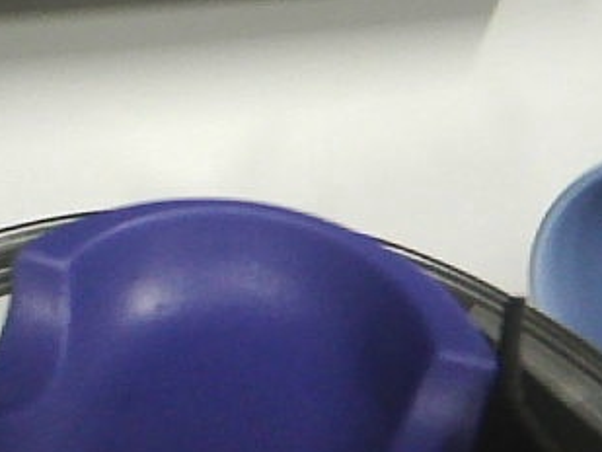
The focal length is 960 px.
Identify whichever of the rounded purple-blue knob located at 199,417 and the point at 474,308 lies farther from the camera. point at 474,308
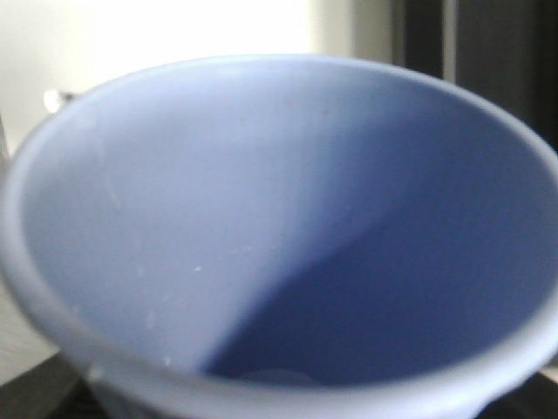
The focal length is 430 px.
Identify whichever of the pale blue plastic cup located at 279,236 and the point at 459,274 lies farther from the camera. pale blue plastic cup located at 279,236
